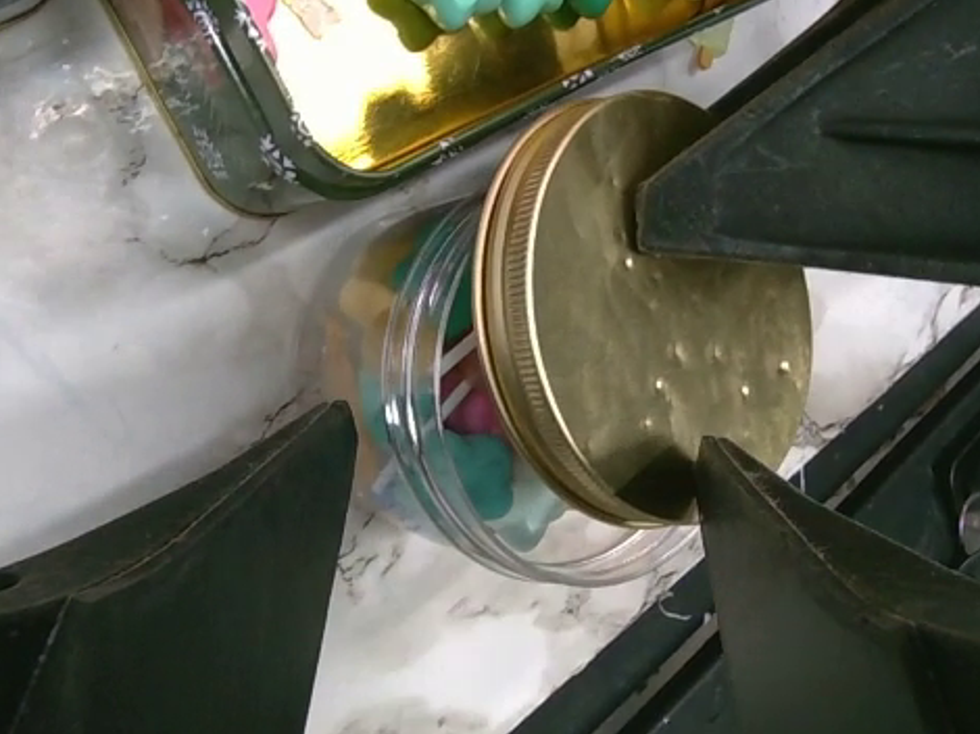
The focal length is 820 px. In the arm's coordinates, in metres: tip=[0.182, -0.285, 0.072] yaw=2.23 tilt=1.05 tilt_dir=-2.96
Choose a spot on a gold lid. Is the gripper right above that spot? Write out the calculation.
Gold lid: pixel (622, 355)
Going straight down, the gripper lands at: (516, 459)
Error right in the picture ≈ 0.009 m
Error up in the picture ≈ 0.018 m
Picture right, in the arm's axes = (cos(yaw), sin(yaw)) = (cos(2.23), sin(2.23)) = (-0.612, 0.790)
Picture up, in the arm's axes = (-sin(yaw), cos(yaw)) = (-0.790, -0.612)
Move = error right × picture right + error up × picture up = 0.009 × (-0.612, 0.790) + 0.018 × (-0.790, -0.612) = (-0.020, -0.004) m
Target = tip + move = (0.182, -0.285) + (-0.020, -0.004) = (0.162, -0.289) m
Distance to move = √((-0.020)² + (-0.004)²) = 0.02040 m
Lined up (within 0.02 m)? 0.02040 ≥ 0.02, so no
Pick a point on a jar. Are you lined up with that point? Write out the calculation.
Jar: pixel (443, 470)
Going straight down, the gripper lands at: (516, 459)
Error right in the picture ≈ -0.015 m
Error up in the picture ≈ -0.001 m
Picture right, in the arm's axes = (cos(yaw), sin(yaw)) = (cos(2.23), sin(2.23)) = (-0.612, 0.790)
Picture up, in the arm's axes = (-sin(yaw), cos(yaw)) = (-0.790, -0.612)
Move = error right × picture right + error up × picture up = -0.015 × (-0.612, 0.790) + (-0.001) × (-0.790, -0.612) = (0.010, -0.011) m
Target = tip + move = (0.182, -0.285) + (0.010, -0.011) = (0.192, -0.296) m
Distance to move = √(0.010² + (-0.011)²) = 0.015 m
Lined up (within 0.02 m)? 0.015 < 0.02, so yes
